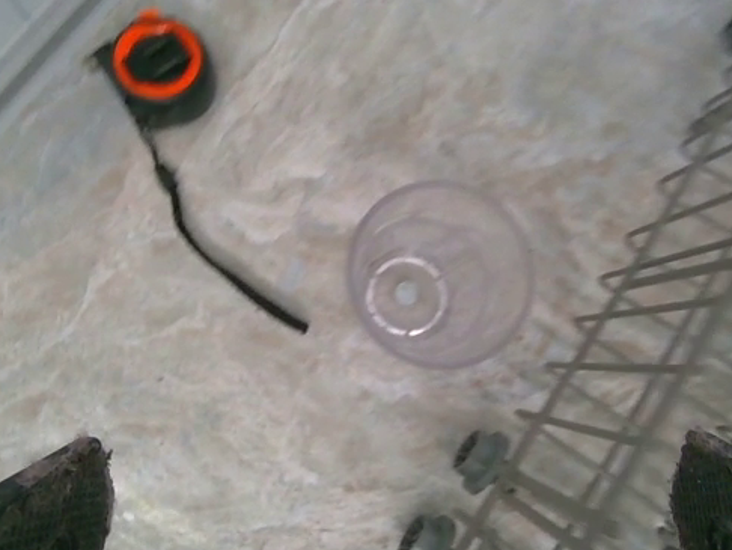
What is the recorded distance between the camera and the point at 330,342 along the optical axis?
1.101 feet

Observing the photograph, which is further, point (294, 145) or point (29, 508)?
point (294, 145)

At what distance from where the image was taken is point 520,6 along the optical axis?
384 millimetres

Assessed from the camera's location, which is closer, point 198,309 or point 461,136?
point 198,309

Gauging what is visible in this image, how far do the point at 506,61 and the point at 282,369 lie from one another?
0.240 metres

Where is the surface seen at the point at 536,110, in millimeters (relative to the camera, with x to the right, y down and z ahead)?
(110, -105, 373)

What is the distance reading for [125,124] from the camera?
0.341m

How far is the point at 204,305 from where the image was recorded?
1.086 ft

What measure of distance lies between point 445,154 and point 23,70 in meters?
0.273

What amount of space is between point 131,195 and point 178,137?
0.139 ft

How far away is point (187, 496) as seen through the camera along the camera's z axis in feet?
1.030

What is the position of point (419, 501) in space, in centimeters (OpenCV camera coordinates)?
(3.0, 12.5, 32.8)

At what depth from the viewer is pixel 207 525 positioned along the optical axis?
31.3cm

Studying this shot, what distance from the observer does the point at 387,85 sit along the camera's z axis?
364 millimetres

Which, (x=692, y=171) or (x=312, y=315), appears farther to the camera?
(x=692, y=171)

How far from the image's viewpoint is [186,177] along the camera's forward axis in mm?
341

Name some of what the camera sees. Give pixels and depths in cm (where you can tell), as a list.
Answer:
- clear tumbler [440, 275]
- orange tape measure [158, 58]: 31.4 cm

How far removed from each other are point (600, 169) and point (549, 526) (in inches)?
8.62
